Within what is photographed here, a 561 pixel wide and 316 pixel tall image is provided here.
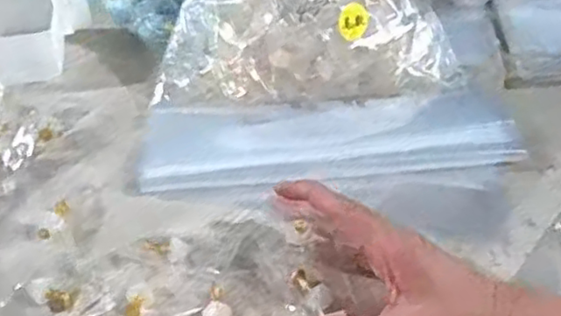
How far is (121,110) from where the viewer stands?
1.903 feet

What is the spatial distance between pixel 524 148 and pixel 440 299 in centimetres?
20.3

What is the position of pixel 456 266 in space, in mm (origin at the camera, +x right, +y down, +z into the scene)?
(106, 65, 397)

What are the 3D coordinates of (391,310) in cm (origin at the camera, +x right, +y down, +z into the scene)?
(6.6, 9.1, 39.1)

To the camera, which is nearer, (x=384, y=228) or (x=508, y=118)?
(x=384, y=228)

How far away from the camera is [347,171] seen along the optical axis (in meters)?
0.528

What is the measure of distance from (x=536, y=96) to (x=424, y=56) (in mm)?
116

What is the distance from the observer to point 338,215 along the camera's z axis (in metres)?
0.399

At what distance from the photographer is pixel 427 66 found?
1.906 ft

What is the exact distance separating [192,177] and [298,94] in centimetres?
12.3

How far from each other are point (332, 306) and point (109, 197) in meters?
0.189

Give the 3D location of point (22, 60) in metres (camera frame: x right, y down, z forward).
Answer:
(-0.239, -0.090, 0.602)

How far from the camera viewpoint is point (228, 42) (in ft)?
1.800

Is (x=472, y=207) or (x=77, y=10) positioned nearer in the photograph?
(x=472, y=207)

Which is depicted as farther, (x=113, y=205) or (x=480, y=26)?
(x=480, y=26)

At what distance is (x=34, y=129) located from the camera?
53.7 centimetres

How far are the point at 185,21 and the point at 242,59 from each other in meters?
0.064

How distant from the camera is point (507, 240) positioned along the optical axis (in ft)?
1.596

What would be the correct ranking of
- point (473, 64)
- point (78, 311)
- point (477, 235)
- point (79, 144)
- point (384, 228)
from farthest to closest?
point (473, 64), point (79, 144), point (477, 235), point (78, 311), point (384, 228)

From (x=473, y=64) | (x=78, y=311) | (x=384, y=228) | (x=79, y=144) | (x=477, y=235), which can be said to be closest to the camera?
(x=384, y=228)

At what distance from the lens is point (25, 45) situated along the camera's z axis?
60.6cm

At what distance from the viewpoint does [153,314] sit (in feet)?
1.411

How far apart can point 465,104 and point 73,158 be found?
33.6cm
